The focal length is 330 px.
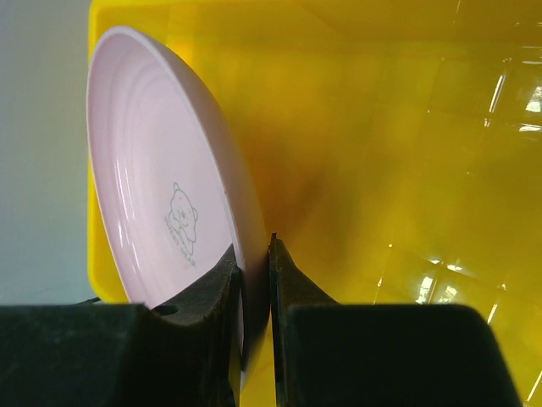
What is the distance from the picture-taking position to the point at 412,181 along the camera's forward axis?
17.9cm

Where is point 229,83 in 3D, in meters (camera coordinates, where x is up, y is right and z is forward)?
(0.090, -0.033, 0.246)

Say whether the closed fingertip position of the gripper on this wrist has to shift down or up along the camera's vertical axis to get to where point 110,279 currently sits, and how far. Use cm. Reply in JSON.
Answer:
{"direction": "down", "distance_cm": 4.9}

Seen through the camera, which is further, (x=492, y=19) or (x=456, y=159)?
(x=456, y=159)

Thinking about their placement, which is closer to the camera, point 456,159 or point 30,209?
point 456,159

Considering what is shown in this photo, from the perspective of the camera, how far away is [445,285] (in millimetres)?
176

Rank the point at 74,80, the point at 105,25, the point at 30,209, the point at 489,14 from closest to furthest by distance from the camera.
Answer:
the point at 489,14, the point at 105,25, the point at 74,80, the point at 30,209

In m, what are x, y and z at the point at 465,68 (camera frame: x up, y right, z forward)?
(0.065, 0.092, 0.157)

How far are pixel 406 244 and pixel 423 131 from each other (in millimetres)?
62

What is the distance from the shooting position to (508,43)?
144mm

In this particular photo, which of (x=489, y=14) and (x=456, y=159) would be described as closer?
(x=489, y=14)

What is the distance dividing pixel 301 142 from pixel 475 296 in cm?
13.1

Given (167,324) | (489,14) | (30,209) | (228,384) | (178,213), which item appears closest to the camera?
(167,324)

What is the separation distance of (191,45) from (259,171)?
120 millimetres

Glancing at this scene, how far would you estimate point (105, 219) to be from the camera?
258 millimetres

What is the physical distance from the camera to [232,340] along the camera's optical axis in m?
0.09

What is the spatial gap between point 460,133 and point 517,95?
2.7 cm

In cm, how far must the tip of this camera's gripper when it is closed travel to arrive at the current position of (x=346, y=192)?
7.9

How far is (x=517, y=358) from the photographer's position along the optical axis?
6.30 inches

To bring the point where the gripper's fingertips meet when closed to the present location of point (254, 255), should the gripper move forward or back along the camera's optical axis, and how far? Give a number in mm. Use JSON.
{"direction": "back", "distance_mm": 34}

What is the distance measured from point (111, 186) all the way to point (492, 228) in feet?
0.82

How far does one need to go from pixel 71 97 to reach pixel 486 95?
316 millimetres

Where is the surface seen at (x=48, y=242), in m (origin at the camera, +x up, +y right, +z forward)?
(-0.039, -0.232, 0.339)

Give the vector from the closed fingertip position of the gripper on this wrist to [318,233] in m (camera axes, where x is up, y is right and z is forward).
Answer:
(0.001, 0.036, 0.069)

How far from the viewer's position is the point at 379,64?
0.592 feet

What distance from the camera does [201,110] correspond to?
0.368 feet

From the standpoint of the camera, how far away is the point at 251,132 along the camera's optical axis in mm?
240
